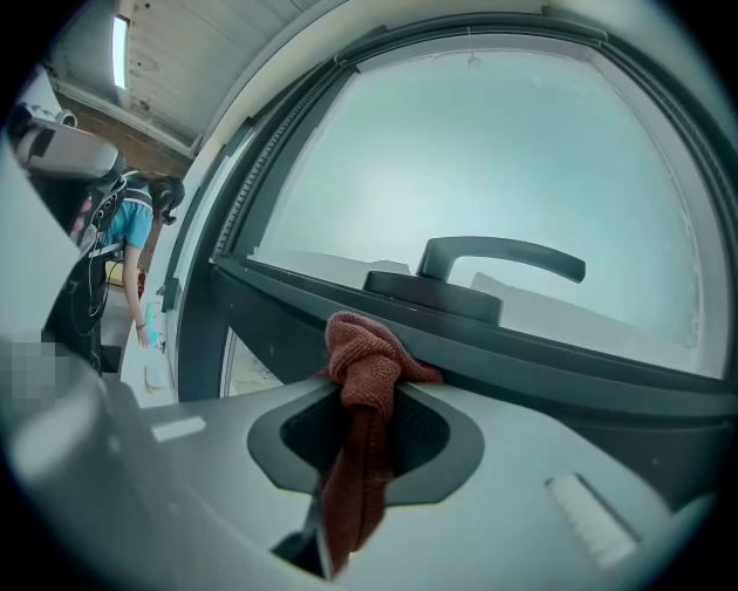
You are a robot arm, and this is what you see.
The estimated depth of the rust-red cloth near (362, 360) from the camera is 8.6 centimeters.
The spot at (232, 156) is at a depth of 116.2 centimeters.
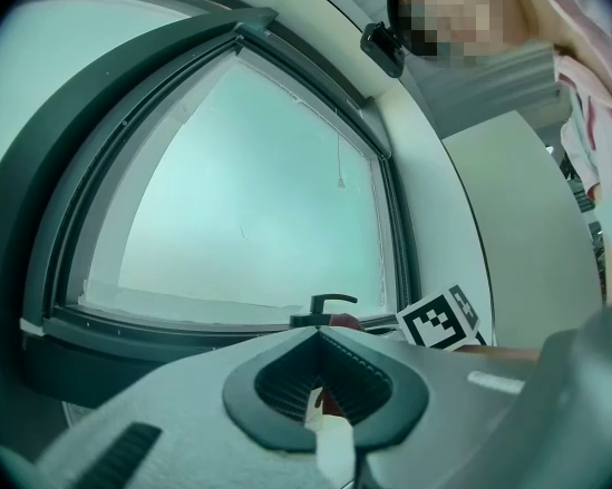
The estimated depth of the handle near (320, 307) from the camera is 32.7 centimeters.
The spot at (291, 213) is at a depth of 38.2 centimeters.
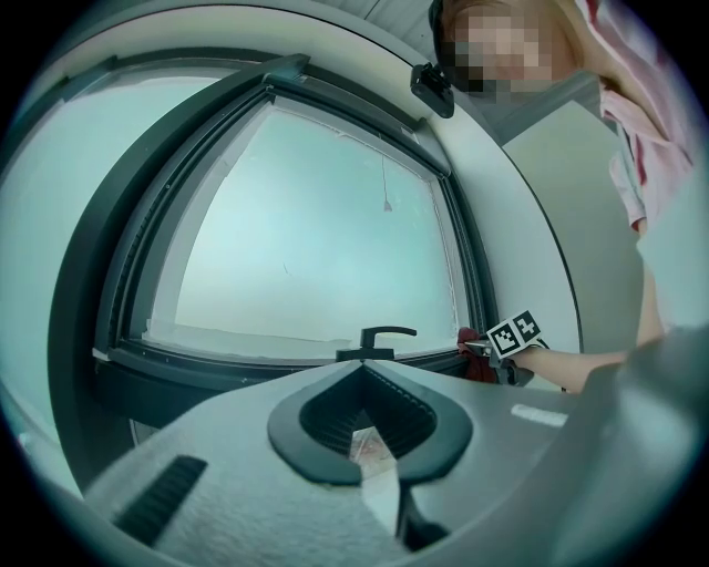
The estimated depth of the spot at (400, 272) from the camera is 43.9 centimeters.
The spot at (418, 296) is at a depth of 45.2 centimeters.
